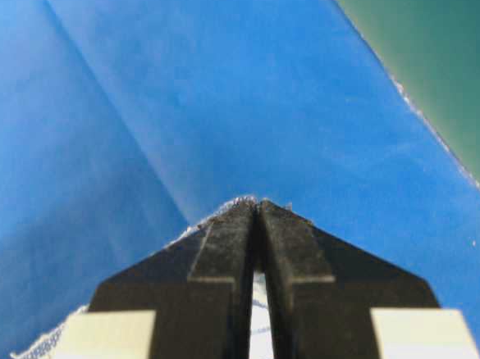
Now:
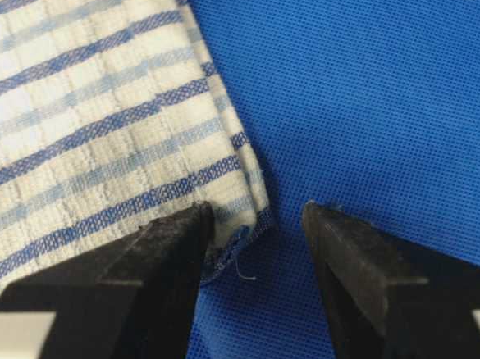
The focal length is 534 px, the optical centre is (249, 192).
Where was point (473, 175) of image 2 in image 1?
[352, 181]
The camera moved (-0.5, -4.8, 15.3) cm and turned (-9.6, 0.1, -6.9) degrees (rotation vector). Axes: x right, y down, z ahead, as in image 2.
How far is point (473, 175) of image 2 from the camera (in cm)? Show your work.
Match in image 1: (352, 181)
Lens distortion: small
Corrected for the turn = (352, 181) rotated by (9.6, -0.1, 6.9) degrees = (359, 103)
Parallax in x = 359 - 473 = -114 px
Pixels from centre = 359 - 249 = 110 px
Depth = (focal length * move right - pixels from centre * move ahead) / parallax = (534 * (-0.5) - 110 * 15.3) / (-114) = (-267 - 1683) / (-114) = -1950 / (-114) = 17.1 cm
